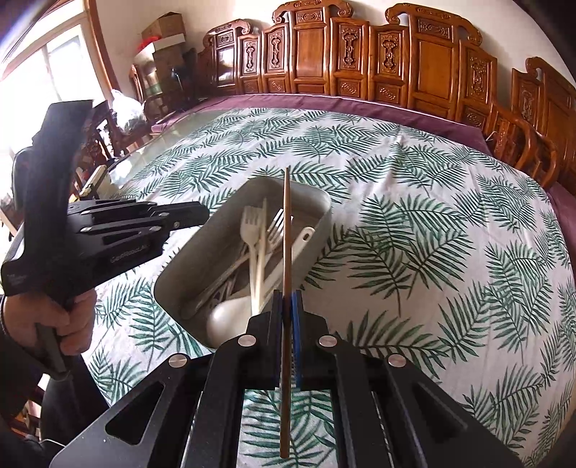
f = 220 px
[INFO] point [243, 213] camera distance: 0.287 m
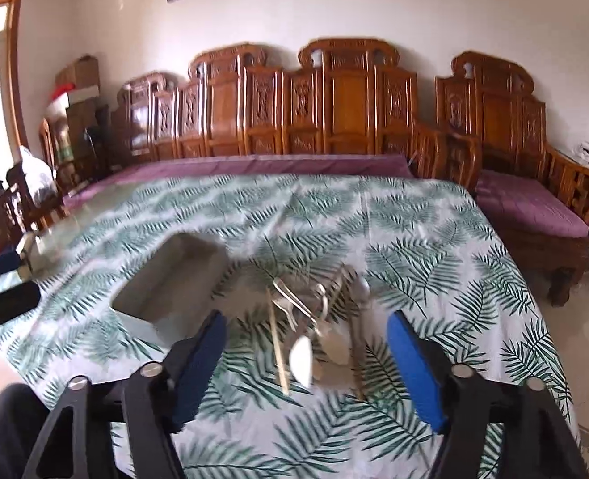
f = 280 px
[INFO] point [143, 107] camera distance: 1.564 m
